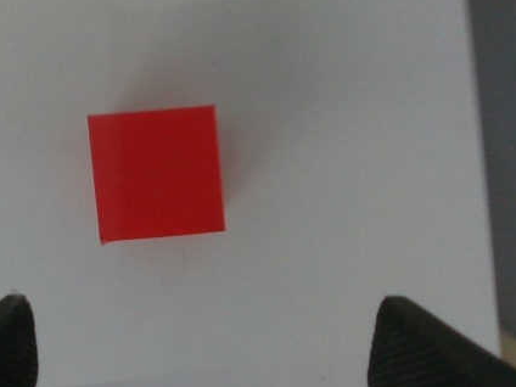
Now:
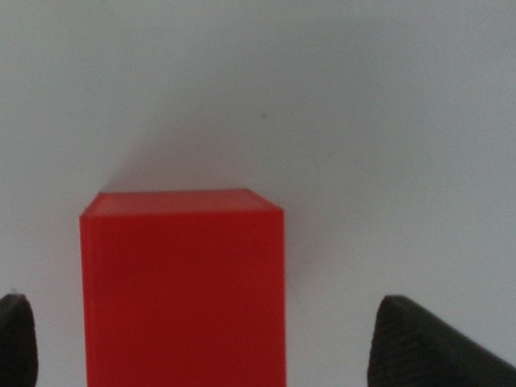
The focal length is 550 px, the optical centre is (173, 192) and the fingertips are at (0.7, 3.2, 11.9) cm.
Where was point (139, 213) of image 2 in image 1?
[124, 113]
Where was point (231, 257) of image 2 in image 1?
[184, 139]
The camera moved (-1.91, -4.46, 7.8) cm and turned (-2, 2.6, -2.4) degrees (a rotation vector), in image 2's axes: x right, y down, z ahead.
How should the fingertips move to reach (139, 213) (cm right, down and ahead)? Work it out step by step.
In image 1: (124, 113)
Lens distortion: small
Corrected for the turn = (124, 113) rotated by (2, -2.6, 2.4) degrees = (102, 90)
Disparity in y = 90 - 213 = -123 px
Pixels from centre = 90 - 192 = -102 px
Depth = (focal length * move down - pixels from centre * move ahead) / disparity = (550 * (-4.46) - (-102) * 7.8) / (-123) = (-2453 - (-795.6)) / (-123) = -1657.4 / (-123) = 13.5 cm
Right of the camera = (x - centre x) * depth / focal length = (139 - 173) * 13.5 / 550 = -0.8 cm
Down from the camera = (y - centre y) * depth / focal length = (213 - 192) * 13.5 / 550 = 0.5 cm
From the fingertips = (right, down, depth) - fingertips = (-0.8, 0.5, 13.5) - (0.7, 3.2, 11.9) = (-1.5, -2.7, 1.6) cm
Between the fingers? no
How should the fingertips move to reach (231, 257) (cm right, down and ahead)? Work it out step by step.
In image 1: (184, 139)
Lens distortion: small
Corrected for the turn = (184, 139) rotated by (2, -2.6, 2.4) degrees = (162, 120)
Disparity in y = 120 - 257 = -137 px
Pixels from centre = 120 - 192 = -72 px
Depth = (focal length * move down - pixels from centre * move ahead) / disparity = (550 * (-4.46) - (-72) * 7.8) / (-137) = (-2453 - (-561.6)) / (-137) = -1891.4 / (-137) = 13.8 cm
Right of the camera = (x - centre x) * depth / focal length = (231 - 173) * 13.8 / 550 = 1.5 cm
Down from the camera = (y - centre y) * depth / focal length = (257 - 192) * 13.8 / 550 = 1.6 cm
From the fingertips = (right, down, depth) - fingertips = (1.5, 1.6, 13.8) - (0.7, 3.2, 11.9) = (0.8, -1.6, 1.9) cm
Between the fingers? no
